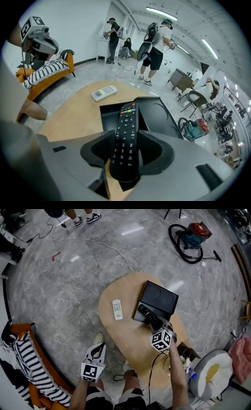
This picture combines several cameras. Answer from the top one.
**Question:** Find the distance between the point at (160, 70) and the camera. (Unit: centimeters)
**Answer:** 274.2 cm

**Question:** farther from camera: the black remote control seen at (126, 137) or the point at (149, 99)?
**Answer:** The point at (149, 99)

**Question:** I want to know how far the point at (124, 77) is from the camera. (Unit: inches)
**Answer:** 56.1 in

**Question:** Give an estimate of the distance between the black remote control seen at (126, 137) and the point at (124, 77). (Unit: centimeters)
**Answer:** 147.5 cm

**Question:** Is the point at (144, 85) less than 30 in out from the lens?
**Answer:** No

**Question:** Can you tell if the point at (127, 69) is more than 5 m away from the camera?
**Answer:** No

